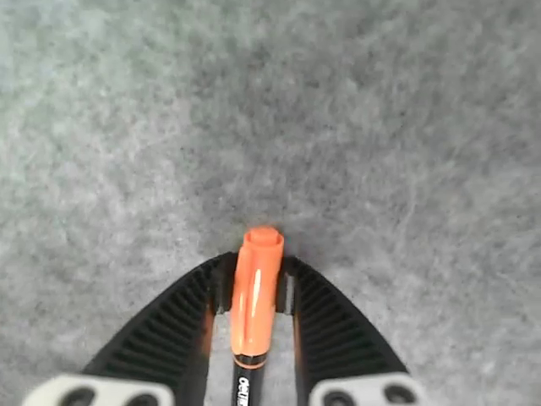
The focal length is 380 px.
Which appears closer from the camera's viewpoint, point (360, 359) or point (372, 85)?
point (360, 359)

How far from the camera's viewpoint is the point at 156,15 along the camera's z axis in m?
0.107

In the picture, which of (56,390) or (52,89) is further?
(52,89)

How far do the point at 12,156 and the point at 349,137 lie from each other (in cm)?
10.7

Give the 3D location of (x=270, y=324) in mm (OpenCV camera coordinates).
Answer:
(-2, 37, 118)

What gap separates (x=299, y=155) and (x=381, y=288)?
0.052m

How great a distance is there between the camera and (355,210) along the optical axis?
12.0 cm

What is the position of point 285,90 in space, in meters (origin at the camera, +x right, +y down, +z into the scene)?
(0.002, -0.033, 0.111)

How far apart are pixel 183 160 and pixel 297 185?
3.6 centimetres

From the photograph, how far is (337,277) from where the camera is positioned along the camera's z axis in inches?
5.00

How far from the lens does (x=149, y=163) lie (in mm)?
120

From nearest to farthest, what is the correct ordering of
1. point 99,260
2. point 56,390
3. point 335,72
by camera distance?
point 56,390 → point 335,72 → point 99,260

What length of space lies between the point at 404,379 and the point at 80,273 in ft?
0.360

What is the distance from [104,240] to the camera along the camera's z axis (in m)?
0.128

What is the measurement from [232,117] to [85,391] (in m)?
0.078

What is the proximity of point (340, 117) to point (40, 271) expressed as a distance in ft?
0.375

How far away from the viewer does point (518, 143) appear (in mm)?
111

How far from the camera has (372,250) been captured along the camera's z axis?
124 millimetres

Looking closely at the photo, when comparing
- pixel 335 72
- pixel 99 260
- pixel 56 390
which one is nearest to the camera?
pixel 56 390

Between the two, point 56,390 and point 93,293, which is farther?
point 93,293

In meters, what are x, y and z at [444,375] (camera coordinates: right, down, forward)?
(0.059, 0.061, 0.136)

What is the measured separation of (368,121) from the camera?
0.367 ft

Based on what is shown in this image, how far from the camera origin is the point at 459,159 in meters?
0.113
